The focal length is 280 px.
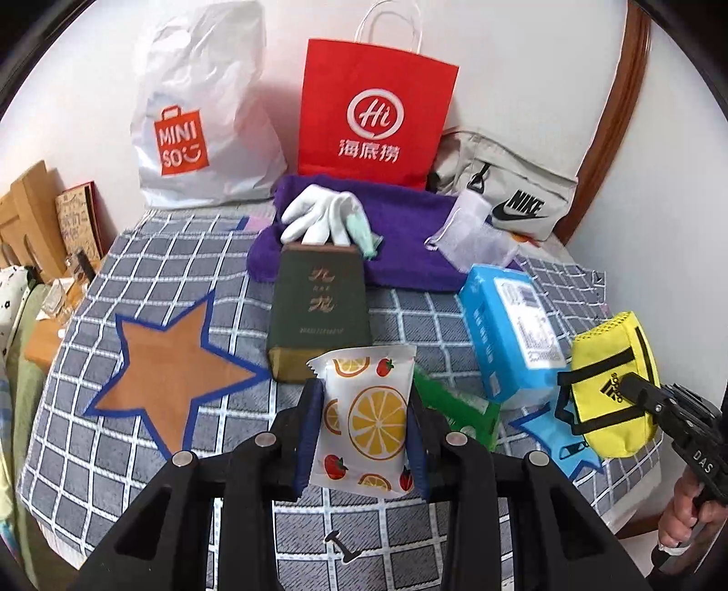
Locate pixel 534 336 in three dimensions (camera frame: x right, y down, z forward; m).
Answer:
(0.179, 0.021, 0.245)

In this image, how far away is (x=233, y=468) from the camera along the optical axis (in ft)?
0.20

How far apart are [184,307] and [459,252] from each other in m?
0.36

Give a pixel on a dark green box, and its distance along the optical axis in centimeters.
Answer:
(319, 314), 21.1 centimeters

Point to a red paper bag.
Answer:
(378, 118)

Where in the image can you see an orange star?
[169, 368]

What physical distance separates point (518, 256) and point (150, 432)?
0.58 metres

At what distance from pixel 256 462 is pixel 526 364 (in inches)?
9.47

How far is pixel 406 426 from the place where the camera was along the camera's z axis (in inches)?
3.82

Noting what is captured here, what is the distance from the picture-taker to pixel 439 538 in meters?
0.17

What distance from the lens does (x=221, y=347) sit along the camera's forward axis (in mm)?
240

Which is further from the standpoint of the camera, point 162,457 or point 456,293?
point 456,293

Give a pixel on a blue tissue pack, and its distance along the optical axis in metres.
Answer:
[510,332], 0.243 metres

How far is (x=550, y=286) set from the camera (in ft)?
1.37

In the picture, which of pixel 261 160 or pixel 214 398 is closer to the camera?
pixel 214 398

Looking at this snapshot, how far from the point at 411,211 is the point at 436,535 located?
17.98 inches

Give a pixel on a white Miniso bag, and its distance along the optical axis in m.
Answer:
[200, 123], 0.247 m

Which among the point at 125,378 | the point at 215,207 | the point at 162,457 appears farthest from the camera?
the point at 215,207

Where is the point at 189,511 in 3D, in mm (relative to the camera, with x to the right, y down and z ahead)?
(-43, 49, 47)

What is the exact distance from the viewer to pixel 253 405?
0.22 metres

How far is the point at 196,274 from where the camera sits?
0.962ft

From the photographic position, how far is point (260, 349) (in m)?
0.25

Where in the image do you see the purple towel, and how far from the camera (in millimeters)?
(410, 255), 372 millimeters
